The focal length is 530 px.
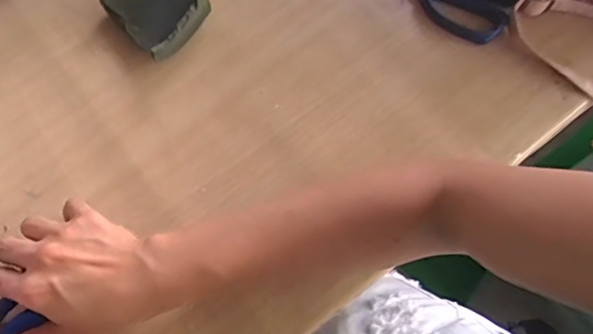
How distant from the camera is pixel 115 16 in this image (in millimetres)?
497

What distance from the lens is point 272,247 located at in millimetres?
365

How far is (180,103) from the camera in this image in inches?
19.23

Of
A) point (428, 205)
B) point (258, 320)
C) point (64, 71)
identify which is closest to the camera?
point (428, 205)

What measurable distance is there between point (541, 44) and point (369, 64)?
0.192 metres

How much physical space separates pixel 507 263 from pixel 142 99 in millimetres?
331

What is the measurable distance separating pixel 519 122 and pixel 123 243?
359 millimetres

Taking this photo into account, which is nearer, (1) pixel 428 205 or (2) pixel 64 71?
(1) pixel 428 205

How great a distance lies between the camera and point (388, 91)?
0.501m

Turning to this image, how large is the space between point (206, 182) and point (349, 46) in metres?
0.192

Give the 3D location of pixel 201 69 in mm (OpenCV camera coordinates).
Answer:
(-94, -94, 503)

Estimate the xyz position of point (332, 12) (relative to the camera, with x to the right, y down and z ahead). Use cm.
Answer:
(3.3, -15.2, 52.9)

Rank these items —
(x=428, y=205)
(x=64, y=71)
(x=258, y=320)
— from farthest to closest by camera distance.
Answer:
1. (x=64, y=71)
2. (x=258, y=320)
3. (x=428, y=205)

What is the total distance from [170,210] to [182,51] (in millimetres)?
164

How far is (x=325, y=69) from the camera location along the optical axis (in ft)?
1.648

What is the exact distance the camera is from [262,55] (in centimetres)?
50.9

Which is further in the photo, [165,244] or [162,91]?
[162,91]

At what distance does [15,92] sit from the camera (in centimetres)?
47.3

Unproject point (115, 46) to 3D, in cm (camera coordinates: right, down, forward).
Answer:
(-17.8, -11.7, 49.7)

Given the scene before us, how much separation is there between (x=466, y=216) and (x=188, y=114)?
25.9cm

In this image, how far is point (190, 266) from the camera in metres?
0.359

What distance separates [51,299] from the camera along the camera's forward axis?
1.129 ft
